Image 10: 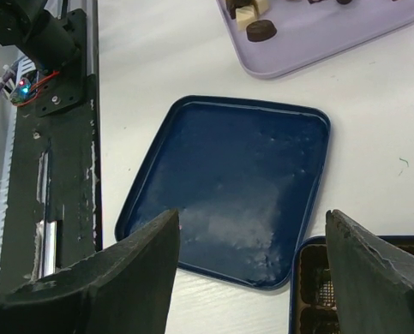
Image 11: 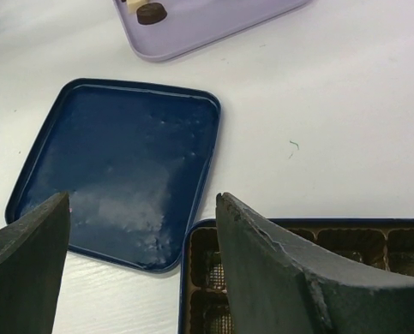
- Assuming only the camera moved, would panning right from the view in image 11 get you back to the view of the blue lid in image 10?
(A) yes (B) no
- B
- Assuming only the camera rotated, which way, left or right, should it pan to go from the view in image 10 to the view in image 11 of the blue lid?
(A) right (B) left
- A
